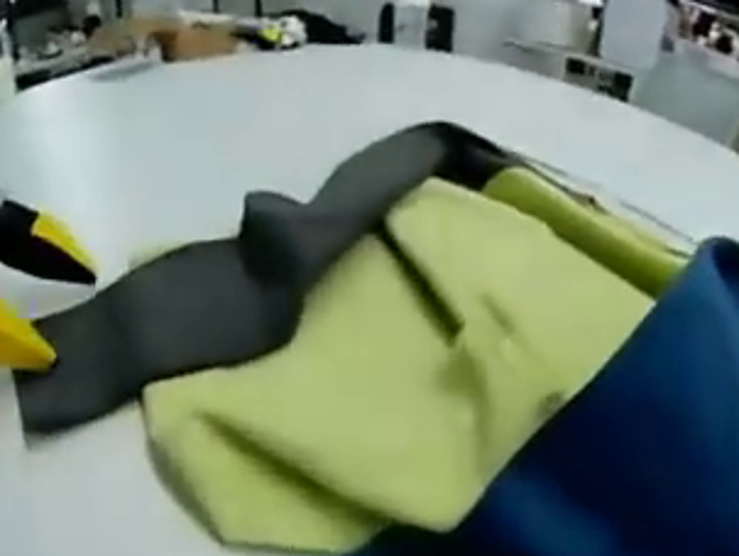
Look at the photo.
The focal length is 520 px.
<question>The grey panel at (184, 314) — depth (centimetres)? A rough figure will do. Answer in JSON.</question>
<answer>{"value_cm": 21}</answer>
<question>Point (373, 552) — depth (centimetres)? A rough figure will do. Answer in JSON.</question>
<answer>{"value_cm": 12}</answer>
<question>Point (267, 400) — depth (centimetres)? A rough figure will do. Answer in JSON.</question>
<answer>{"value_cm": 17}</answer>
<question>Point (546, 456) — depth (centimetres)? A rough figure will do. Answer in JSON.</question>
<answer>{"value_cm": 12}</answer>
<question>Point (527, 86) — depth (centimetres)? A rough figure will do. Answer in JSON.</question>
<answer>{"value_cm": 87}</answer>
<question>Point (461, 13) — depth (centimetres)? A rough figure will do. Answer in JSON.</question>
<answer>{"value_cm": 259}</answer>
